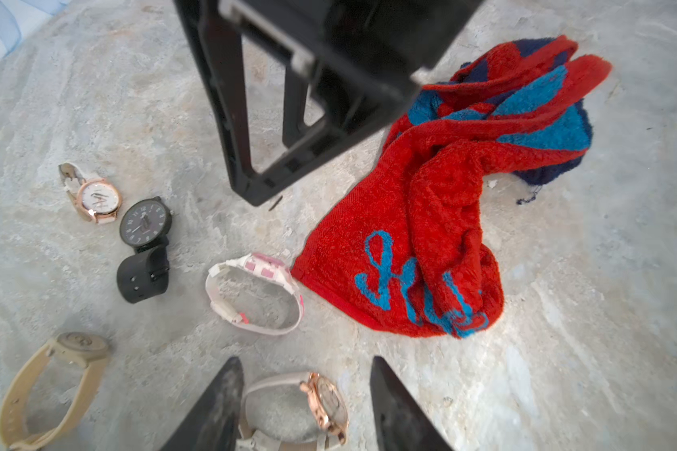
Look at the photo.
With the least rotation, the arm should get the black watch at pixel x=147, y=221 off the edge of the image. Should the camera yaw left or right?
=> right
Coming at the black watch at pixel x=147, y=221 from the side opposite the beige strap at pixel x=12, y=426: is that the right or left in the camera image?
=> right
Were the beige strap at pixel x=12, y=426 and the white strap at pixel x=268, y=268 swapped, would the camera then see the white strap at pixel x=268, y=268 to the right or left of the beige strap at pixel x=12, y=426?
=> left
